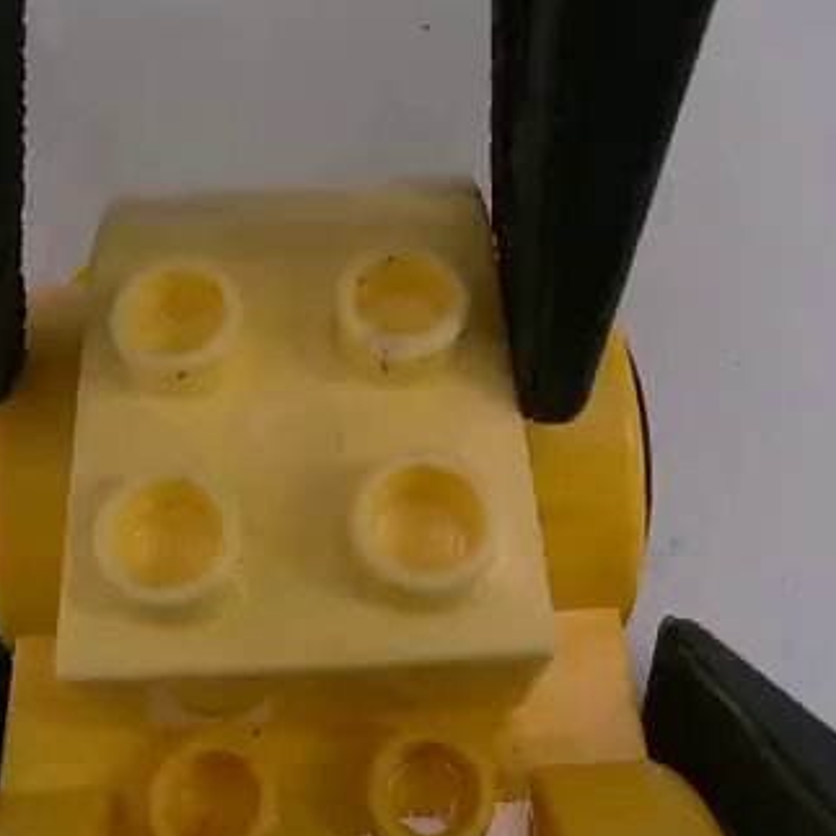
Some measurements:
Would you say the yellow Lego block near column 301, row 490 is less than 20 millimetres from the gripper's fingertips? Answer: no
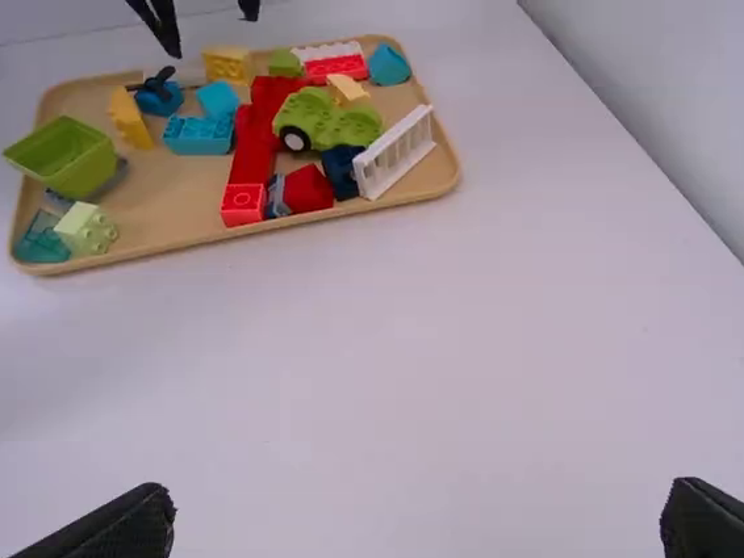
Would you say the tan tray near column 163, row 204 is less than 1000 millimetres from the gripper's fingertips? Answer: yes
